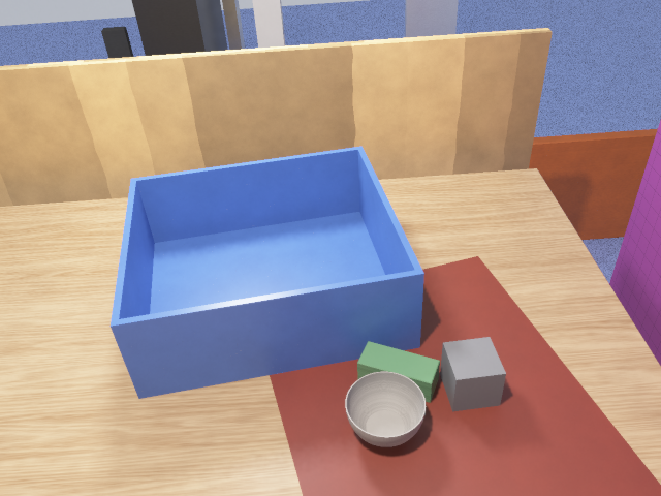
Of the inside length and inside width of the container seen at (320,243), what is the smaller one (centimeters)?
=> 28.6
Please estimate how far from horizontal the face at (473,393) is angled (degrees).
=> 90
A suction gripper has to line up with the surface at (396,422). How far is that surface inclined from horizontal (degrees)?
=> 1
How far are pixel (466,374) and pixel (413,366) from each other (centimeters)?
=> 6.3
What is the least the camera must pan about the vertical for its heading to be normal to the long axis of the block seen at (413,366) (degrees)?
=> 23
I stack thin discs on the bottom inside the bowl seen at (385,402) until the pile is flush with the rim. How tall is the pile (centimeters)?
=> 4.1
